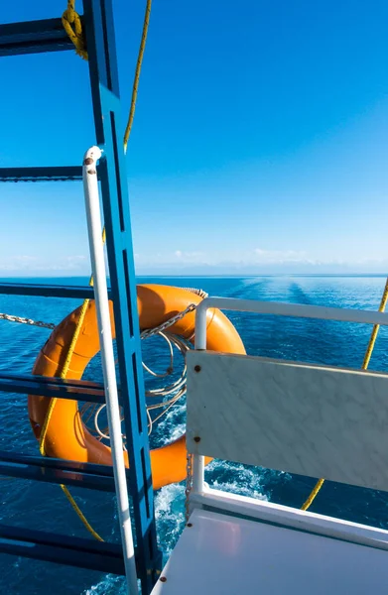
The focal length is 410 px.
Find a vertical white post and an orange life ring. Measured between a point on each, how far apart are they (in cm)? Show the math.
Vertical white post: pixel (200, 347), depth ~ 80.5 cm
Orange life ring: pixel (87, 346), depth ~ 129.2 cm
Difference across the image ~ 35.3 cm
Depth difference = 129.2 - 80.5 = 48.7 cm
Distance = sqrt(difference across the image**2 + depth difference**2) = sqrt(35.3**2 + 48.7**2) = 60.1 cm
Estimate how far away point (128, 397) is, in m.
0.85
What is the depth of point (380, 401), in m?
0.71
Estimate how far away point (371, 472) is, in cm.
73.6
